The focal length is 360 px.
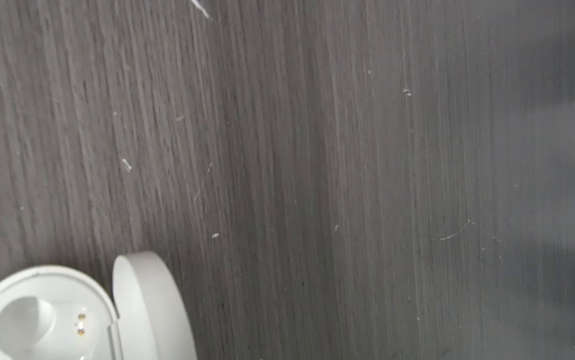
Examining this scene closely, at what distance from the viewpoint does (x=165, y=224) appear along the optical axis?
121mm

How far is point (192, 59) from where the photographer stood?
0.125 metres

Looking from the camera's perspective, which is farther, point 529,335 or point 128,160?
point 529,335

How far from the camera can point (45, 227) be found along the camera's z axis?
9.5 cm

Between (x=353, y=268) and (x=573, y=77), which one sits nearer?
(x=353, y=268)

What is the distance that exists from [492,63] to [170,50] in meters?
0.213

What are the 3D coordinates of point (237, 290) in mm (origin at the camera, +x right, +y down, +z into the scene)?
(-21, 41, 143)

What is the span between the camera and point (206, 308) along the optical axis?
13.3cm

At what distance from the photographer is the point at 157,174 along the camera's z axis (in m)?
0.118

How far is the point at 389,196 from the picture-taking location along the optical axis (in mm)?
201

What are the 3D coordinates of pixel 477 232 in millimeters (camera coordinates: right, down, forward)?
(110, 30, 256)

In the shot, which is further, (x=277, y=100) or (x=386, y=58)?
(x=386, y=58)

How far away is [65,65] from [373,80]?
14.1cm

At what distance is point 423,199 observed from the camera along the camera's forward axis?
0.719 ft

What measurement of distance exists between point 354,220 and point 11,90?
0.152 m

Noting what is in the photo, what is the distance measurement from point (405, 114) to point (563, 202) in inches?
7.72

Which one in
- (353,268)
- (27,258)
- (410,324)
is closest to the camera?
(27,258)

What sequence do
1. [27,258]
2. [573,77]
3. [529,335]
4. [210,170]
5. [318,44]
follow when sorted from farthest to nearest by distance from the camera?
1. [573,77]
2. [529,335]
3. [318,44]
4. [210,170]
5. [27,258]

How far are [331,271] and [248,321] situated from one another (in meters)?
0.048

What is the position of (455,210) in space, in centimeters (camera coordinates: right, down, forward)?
(9.2, 1.7, 24.0)

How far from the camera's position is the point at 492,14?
0.838ft

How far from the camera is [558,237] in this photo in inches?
13.09

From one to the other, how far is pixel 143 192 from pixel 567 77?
33.2cm
